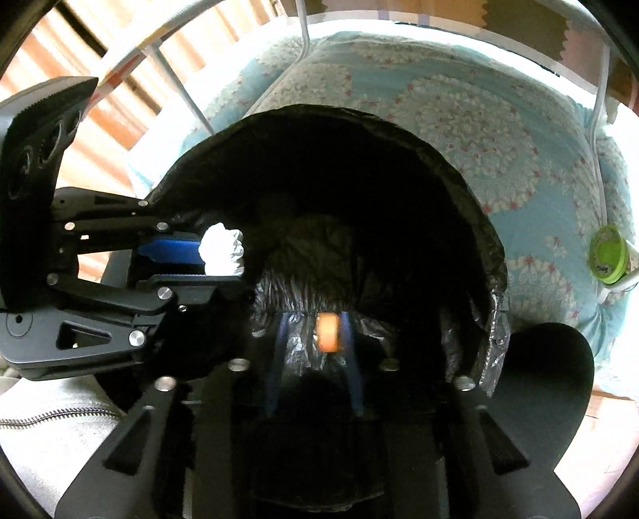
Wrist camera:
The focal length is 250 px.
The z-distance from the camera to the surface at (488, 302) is 7.6cm.
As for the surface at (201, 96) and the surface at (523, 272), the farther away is the surface at (201, 96).
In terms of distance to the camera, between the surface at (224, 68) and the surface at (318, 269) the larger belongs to the surface at (224, 68).
